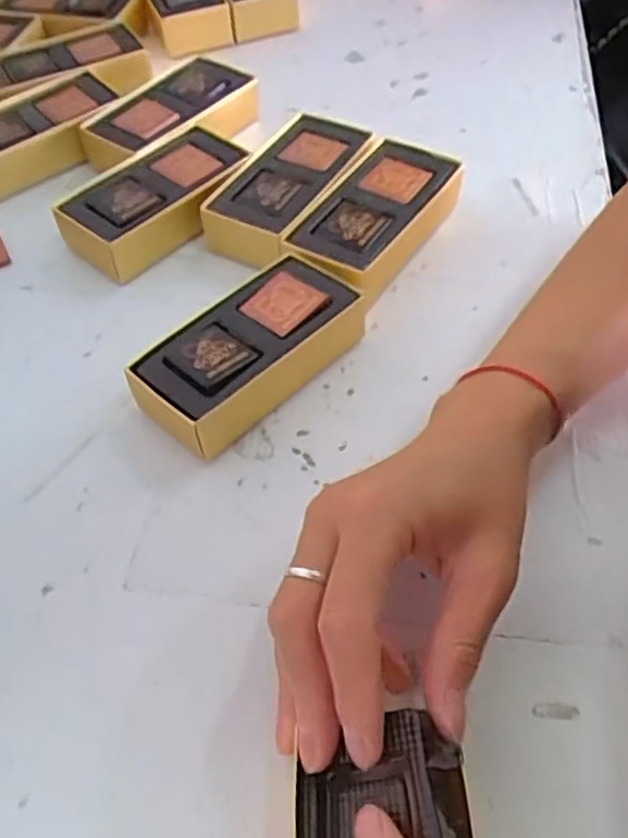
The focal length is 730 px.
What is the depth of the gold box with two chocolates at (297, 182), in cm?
44.6
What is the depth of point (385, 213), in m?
0.405
